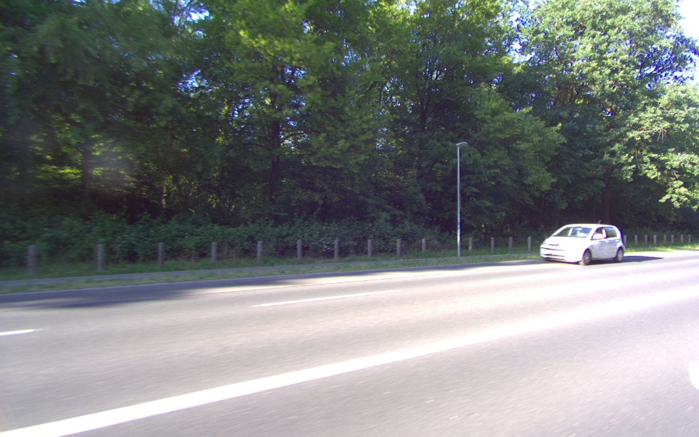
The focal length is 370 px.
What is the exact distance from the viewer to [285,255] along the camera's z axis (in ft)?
49.7

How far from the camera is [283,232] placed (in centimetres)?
1537

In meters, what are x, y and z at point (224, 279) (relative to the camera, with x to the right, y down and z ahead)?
(-2.96, 1.40, 8.65)

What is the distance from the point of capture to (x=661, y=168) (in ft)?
89.5

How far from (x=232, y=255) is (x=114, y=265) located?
151 inches

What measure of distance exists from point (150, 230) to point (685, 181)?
36668 millimetres

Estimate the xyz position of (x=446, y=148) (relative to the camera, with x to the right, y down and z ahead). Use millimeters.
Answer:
(5408, -3734, 20222)

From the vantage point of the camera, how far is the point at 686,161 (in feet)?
83.0

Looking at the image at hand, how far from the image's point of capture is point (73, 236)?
1224cm

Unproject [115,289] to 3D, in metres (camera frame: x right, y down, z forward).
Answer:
(-4.80, 1.40, 7.55)

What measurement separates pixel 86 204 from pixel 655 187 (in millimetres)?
41209

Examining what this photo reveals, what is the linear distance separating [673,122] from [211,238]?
3273 centimetres

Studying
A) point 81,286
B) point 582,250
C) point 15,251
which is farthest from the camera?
point 582,250

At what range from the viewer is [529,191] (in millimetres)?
28192

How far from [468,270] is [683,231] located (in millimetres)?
35309

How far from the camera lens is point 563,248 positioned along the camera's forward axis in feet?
46.6

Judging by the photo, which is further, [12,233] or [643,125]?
[643,125]

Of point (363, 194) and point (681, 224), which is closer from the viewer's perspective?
point (363, 194)

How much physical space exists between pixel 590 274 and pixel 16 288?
13.8 metres

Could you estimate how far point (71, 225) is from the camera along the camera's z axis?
40.7ft

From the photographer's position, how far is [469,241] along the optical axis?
19.6 meters

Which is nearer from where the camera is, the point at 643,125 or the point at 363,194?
the point at 363,194

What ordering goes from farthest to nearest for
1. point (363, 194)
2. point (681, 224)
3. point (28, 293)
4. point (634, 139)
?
point (681, 224) → point (634, 139) → point (363, 194) → point (28, 293)
